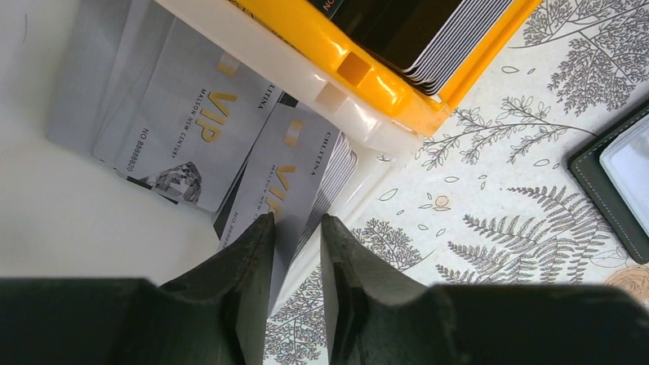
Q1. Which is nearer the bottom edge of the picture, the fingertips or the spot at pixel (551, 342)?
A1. The spot at pixel (551, 342).

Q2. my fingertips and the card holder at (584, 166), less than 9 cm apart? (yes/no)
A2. No.

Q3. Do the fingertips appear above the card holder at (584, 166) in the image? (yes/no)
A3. No.

